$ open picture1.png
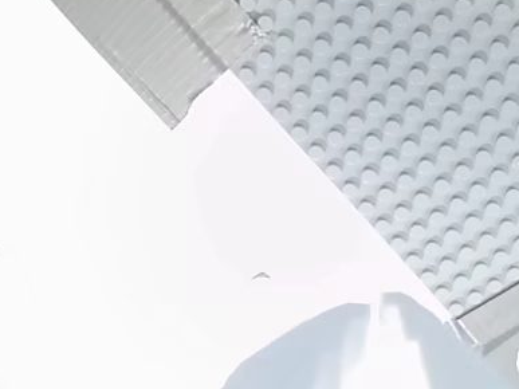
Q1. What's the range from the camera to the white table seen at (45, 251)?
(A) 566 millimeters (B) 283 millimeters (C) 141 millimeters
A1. (B) 283 millimeters

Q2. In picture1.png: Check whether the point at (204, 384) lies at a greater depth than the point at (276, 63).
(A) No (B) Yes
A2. (B) Yes

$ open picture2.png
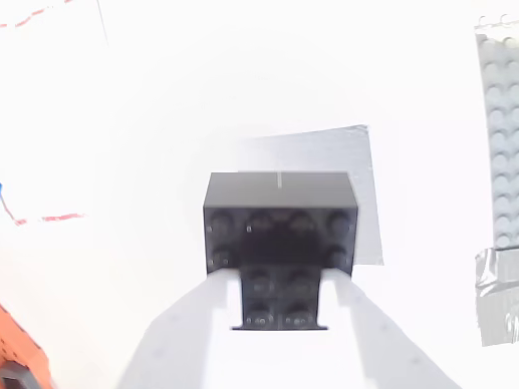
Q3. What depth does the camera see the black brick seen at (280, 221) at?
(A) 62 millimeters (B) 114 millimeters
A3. (B) 114 millimeters

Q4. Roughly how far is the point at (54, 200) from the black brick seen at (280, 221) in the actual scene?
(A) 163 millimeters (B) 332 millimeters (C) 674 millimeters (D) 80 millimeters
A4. (A) 163 millimeters

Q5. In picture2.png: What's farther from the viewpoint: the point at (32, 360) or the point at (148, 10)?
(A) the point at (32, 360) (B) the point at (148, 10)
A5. (A) the point at (32, 360)

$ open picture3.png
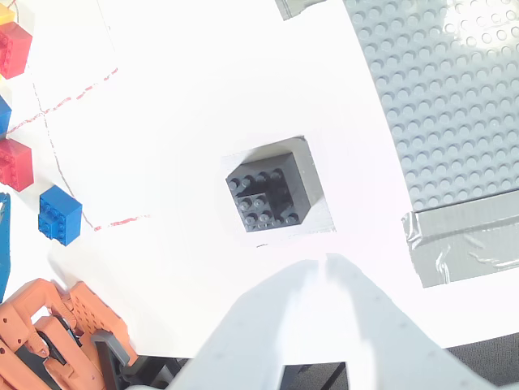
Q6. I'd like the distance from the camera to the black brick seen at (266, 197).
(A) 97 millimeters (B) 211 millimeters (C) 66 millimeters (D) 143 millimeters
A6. (B) 211 millimeters

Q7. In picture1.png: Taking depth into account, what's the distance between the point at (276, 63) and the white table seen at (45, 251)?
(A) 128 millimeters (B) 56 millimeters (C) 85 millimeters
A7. (A) 128 millimeters

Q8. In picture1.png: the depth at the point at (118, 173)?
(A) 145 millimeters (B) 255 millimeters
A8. (B) 255 millimeters

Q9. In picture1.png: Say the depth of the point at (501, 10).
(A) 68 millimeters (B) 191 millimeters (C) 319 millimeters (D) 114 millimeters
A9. (B) 191 millimeters

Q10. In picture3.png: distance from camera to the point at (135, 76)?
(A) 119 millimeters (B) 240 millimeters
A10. (B) 240 millimeters

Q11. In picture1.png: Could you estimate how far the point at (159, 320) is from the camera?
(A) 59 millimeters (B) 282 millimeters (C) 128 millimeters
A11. (B) 282 millimeters

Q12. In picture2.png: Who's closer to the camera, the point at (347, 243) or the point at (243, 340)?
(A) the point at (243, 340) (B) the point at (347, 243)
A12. (B) the point at (347, 243)

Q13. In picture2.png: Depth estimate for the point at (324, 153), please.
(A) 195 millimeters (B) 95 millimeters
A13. (A) 195 millimeters

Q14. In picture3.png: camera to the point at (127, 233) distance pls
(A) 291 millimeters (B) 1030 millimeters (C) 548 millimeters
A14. (A) 291 millimeters

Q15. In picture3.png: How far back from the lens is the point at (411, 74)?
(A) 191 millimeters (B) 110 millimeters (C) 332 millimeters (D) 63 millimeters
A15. (A) 191 millimeters

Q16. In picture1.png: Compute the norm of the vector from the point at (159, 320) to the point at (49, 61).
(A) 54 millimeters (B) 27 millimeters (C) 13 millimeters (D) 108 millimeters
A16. (D) 108 millimeters

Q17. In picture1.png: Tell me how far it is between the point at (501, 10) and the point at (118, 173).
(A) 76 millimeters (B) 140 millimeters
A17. (B) 140 millimeters

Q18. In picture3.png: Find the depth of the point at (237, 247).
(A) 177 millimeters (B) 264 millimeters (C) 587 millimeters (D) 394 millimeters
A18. (B) 264 millimeters

